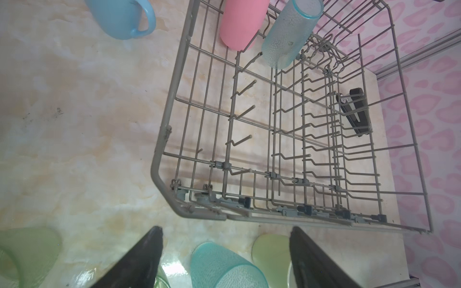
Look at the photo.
(1) How far is the teal tumbler seen at (x=224, y=269) from where the fingertips are, in centimetres?
Solution: 11.3 cm
